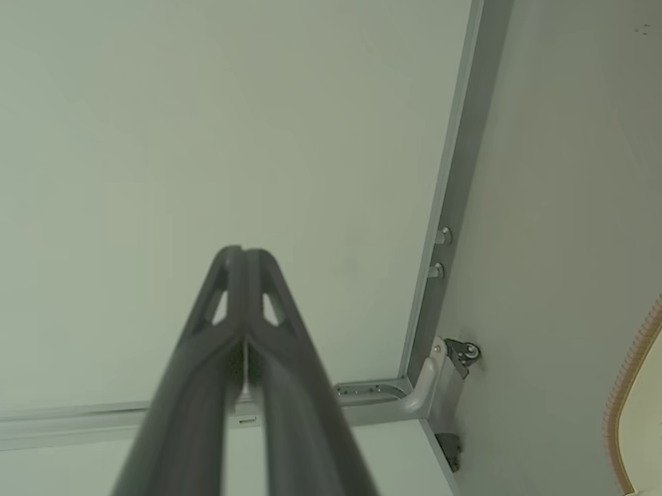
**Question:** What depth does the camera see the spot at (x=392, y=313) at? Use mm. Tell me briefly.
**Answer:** I'd estimate 1108 millimetres.

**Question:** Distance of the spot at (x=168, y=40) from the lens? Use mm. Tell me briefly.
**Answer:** Depth: 699 millimetres.

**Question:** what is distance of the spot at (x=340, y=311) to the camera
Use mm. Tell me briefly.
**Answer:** It's roughly 1072 millimetres from the lens.

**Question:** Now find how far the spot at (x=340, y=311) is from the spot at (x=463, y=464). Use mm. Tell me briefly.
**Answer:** Around 411 millimetres.

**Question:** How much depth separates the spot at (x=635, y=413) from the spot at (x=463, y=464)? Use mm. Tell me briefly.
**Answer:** 622 millimetres, approximately.

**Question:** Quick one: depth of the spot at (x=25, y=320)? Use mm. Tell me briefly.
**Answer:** Somewhere near 893 millimetres.

